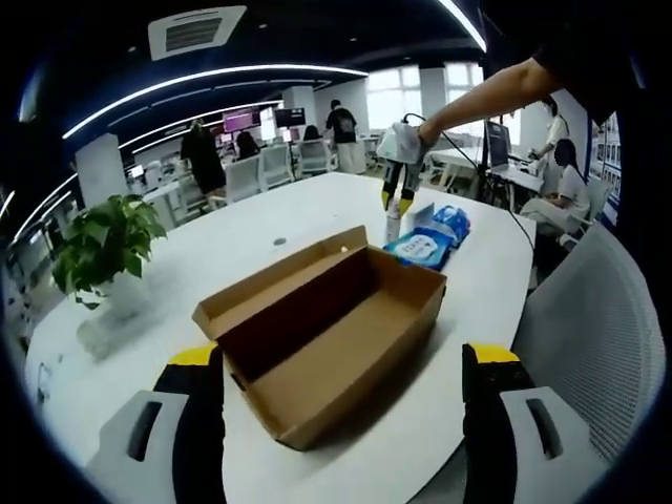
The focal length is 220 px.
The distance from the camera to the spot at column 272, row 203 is 0.92 m.
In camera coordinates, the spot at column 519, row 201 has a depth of 1.62 m.
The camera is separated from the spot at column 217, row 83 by 3.43 m.
